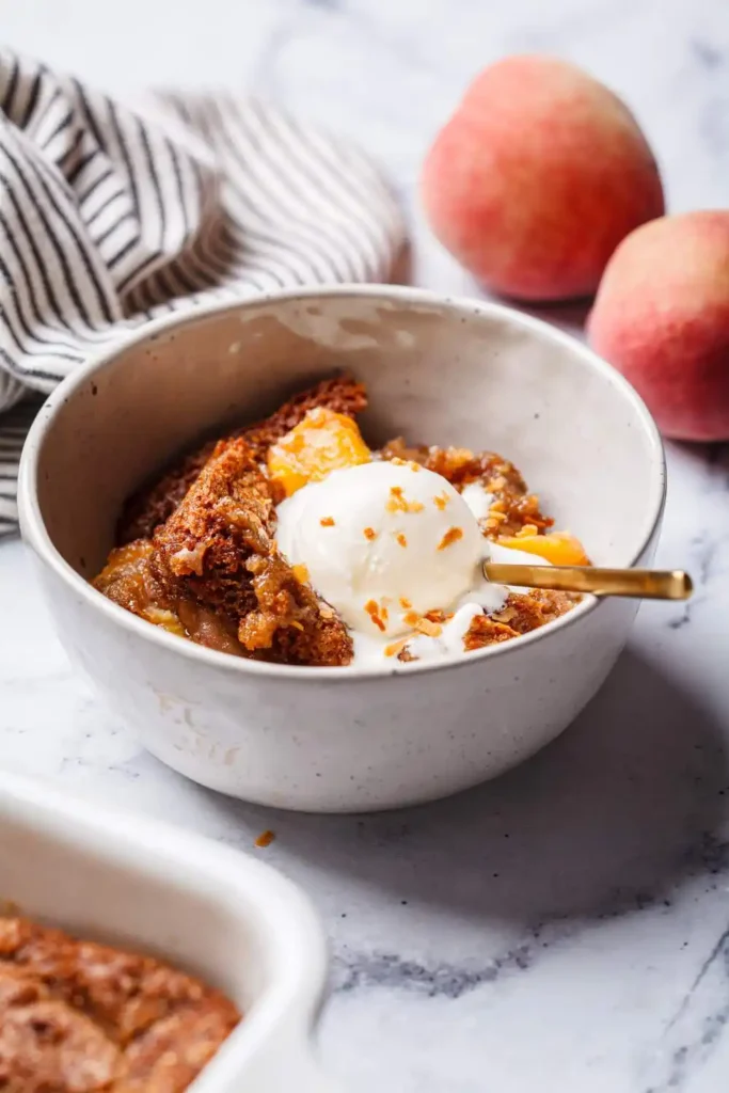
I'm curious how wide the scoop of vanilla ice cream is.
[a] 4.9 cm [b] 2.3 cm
a
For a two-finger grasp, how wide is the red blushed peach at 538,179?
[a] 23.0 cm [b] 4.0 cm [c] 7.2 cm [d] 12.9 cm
c
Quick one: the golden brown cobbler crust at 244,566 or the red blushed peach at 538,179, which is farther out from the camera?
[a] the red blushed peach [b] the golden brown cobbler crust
a
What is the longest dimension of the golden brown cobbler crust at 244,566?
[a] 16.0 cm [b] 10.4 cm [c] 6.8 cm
b
